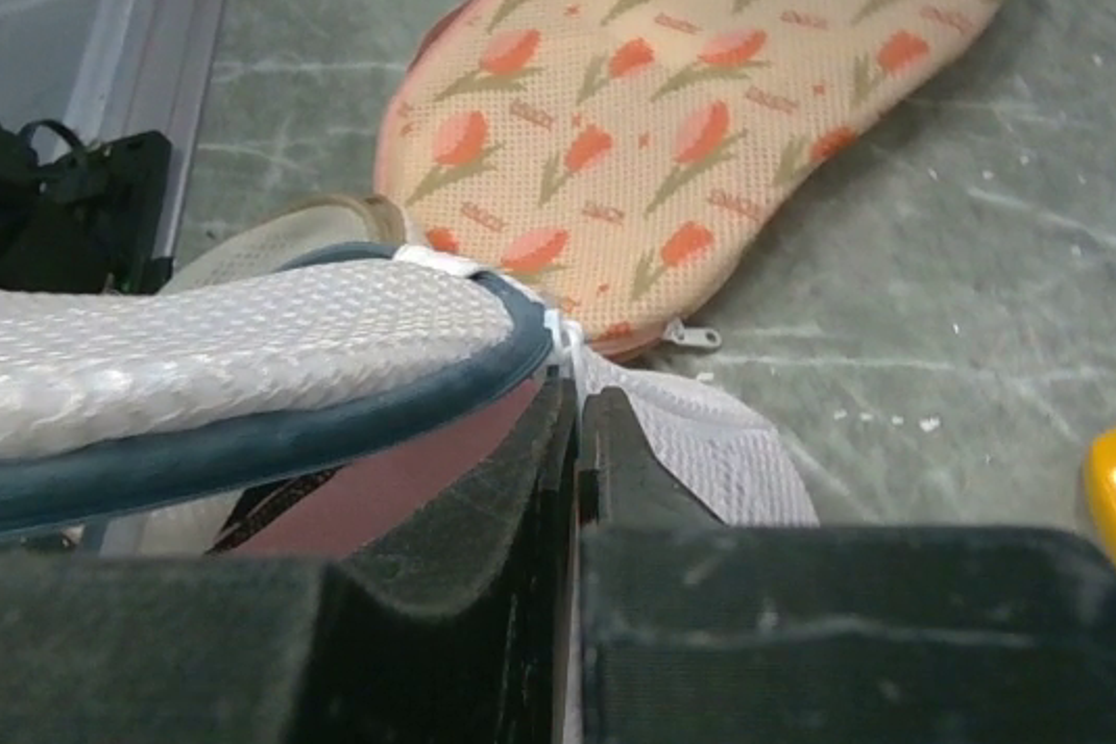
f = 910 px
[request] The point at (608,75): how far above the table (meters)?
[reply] It's 0.031 m up.
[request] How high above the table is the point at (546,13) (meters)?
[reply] Its height is 0.038 m.
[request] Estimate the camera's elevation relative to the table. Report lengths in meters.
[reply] The camera is at 0.311 m.
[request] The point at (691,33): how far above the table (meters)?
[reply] Its height is 0.035 m.
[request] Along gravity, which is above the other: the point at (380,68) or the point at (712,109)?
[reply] The point at (712,109) is higher.
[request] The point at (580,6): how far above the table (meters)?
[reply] It's 0.037 m up.
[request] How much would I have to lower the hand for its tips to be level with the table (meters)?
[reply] The tips are 0.179 m up.
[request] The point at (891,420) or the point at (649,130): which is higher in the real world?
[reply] The point at (649,130) is higher.
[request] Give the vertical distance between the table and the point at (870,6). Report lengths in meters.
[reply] It's 0.033 m up.
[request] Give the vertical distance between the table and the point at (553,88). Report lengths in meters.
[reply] Its height is 0.028 m.
